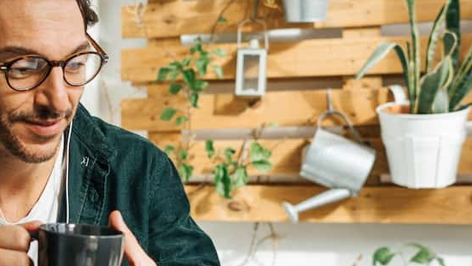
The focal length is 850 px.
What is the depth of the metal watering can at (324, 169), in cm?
252.3
